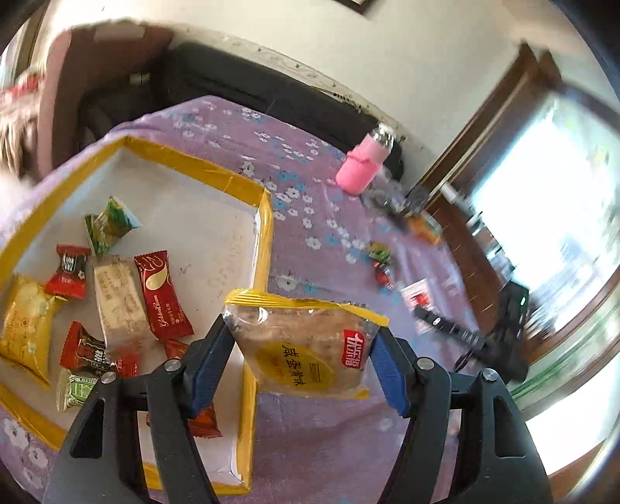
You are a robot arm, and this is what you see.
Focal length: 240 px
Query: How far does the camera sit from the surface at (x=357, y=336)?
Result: Close to 95 mm.
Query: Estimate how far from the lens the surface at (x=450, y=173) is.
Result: 1418 mm or so.
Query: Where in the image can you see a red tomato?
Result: The camera can't see the red tomato from here.
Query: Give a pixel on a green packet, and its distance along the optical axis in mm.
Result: (x=110, y=225), 162 mm
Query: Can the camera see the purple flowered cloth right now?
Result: yes
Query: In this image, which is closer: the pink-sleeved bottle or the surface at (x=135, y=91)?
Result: I'd say the pink-sleeved bottle.
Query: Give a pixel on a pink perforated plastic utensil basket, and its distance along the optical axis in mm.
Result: No pink perforated plastic utensil basket in view, so I can't say.
